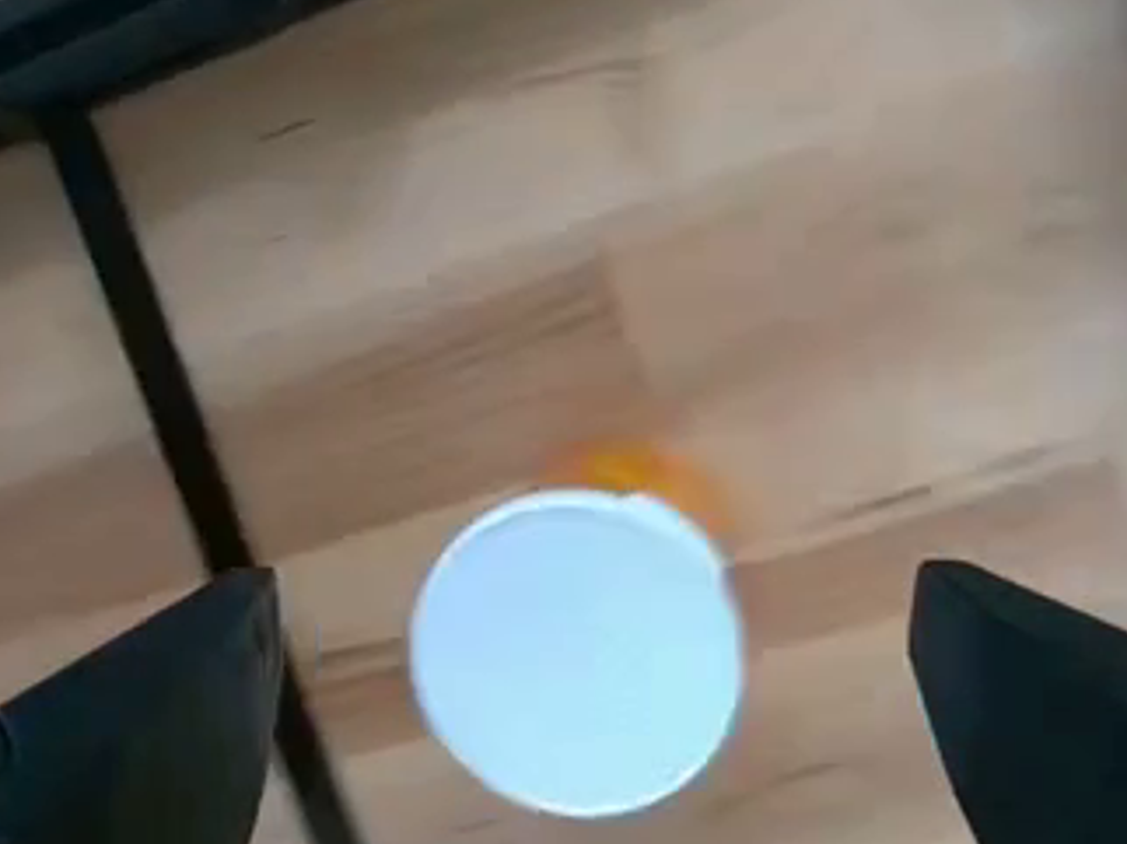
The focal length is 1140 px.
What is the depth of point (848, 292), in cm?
20.9
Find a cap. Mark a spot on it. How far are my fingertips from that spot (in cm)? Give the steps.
Where the fingertips would meet: pixel (609, 610), depth ~ 10.9 cm
Cap: pixel (579, 653), depth ~ 15.5 cm
Ahead = object depth - fingertip depth = 15.5 - 10.9 = 4.6 cm
Right of the fingertips ~ 0.0 cm
Down from the fingertips ~ 1.4 cm
Total distance = sqrt(ahead**2 + right**2 + down**2) = sqrt(4.6**2 + 0.0**2 + 1.4**2) = 4.8 cm
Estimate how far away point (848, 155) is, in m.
0.20
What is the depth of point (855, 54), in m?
0.20
